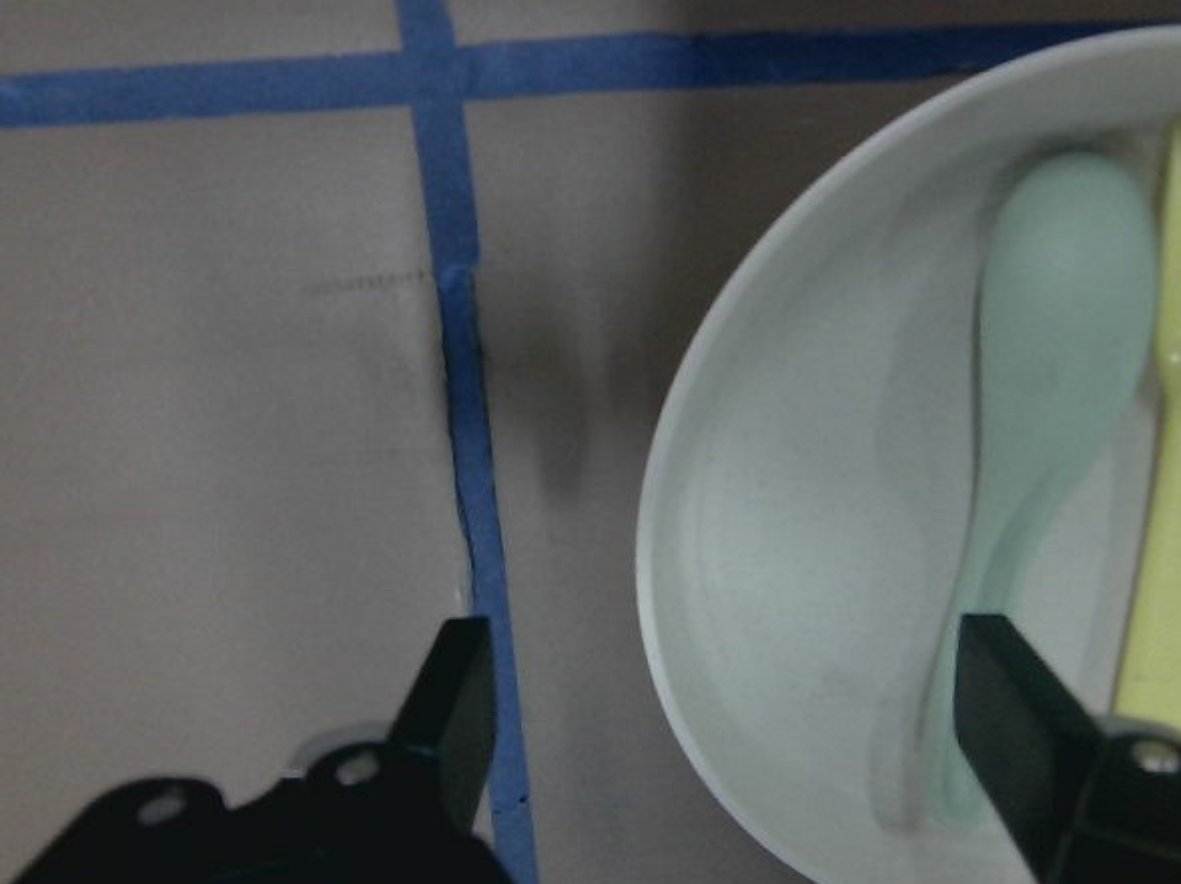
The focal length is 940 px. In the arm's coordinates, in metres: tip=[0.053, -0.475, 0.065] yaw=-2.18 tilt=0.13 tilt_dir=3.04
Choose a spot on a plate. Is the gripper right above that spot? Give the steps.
Plate: at (809, 488)
Where the gripper would land: (699, 526)
Offset right in the picture ≈ 0.025 m
Offset up in the picture ≈ 0.006 m
Picture right, in the arm's axes = (cos(yaw), sin(yaw)) = (cos(-2.18), sin(-2.18)) = (-0.572, -0.820)
Picture up, in the arm's axes = (-sin(yaw), cos(yaw)) = (0.820, -0.572)
Move = offset right × picture right + offset up × picture up = 0.025 × (-0.572, -0.820) + 0.006 × (0.820, -0.572) = (-0.009, -0.024) m
Goal = tip + move = (0.053, -0.475) + (-0.009, -0.024) = (0.044, -0.499) m
Length of the move = √((-0.009)² + (-0.024)²) = 0.026 m
Lined up (within 0.02 m)? 0.026 ≥ 0.02, so no
